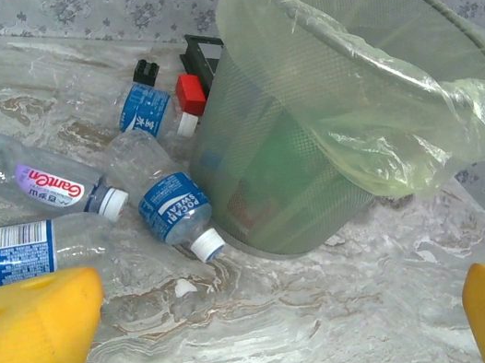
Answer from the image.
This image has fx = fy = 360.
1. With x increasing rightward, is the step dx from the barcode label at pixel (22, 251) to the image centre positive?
Yes.
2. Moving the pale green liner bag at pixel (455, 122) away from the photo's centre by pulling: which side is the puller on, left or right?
Right.
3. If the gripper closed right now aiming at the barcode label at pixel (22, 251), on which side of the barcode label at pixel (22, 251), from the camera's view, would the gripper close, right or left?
Right.
